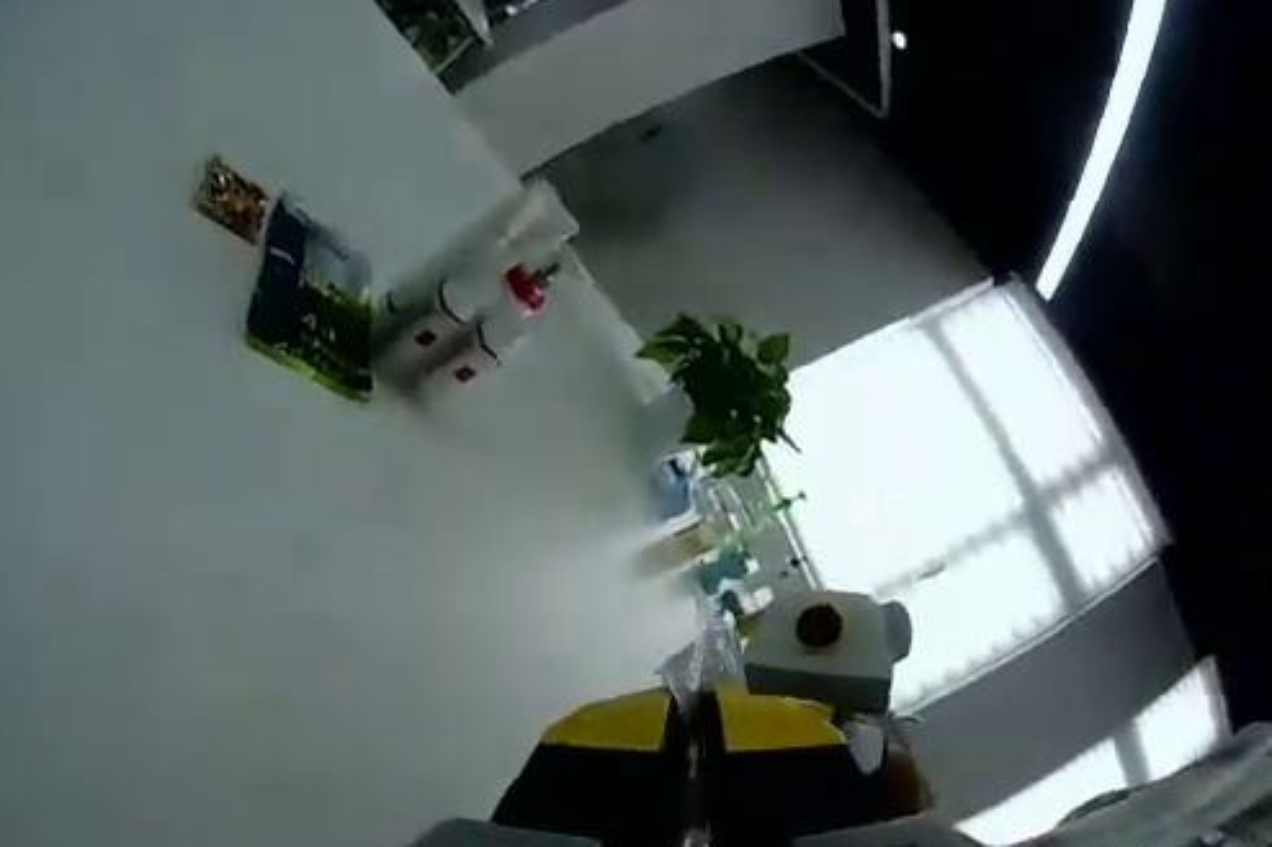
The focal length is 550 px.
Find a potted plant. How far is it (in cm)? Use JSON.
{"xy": [727, 369], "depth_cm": 116.1}
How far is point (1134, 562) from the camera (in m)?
1.962
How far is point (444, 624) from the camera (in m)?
0.320
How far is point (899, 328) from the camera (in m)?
2.592
